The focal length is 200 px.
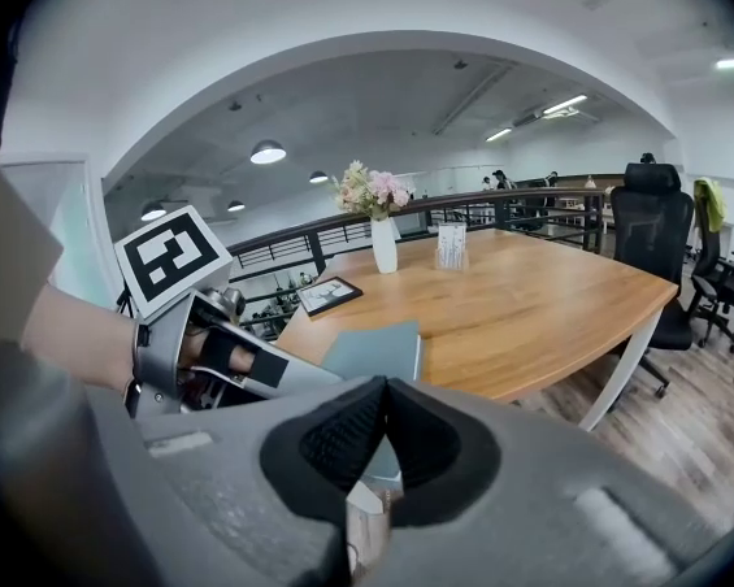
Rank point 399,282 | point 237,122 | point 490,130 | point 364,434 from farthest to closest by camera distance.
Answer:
point 490,130 → point 237,122 → point 399,282 → point 364,434

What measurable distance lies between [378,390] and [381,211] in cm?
56.2

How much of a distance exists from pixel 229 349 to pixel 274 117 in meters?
4.52

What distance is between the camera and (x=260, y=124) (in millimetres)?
2742

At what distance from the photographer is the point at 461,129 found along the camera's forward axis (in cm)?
428.9

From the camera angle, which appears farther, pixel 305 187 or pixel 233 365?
pixel 305 187

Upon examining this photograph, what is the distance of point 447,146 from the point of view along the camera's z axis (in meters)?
4.66

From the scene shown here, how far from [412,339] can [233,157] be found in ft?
18.00

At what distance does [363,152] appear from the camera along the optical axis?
460.6 cm

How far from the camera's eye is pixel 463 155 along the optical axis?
4.83 metres

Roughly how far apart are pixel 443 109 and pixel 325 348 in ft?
19.03

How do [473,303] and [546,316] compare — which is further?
[473,303]

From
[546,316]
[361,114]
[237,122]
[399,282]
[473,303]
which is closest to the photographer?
[546,316]

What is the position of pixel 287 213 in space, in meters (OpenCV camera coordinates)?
(-2.324, -2.286, 5.256)

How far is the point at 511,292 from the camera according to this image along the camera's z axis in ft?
1.23

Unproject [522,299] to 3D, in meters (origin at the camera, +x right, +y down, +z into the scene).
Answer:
(0.326, 0.016, 0.343)

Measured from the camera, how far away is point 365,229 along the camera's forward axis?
245.02 inches

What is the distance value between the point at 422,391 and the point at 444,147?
22.123ft

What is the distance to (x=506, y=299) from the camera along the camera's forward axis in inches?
14.11

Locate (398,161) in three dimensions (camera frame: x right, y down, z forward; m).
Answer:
(0.854, -3.777, 4.885)

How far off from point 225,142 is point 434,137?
5.29 meters

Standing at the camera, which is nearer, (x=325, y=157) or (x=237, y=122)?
(x=237, y=122)

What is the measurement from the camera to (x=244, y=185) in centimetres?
454.1
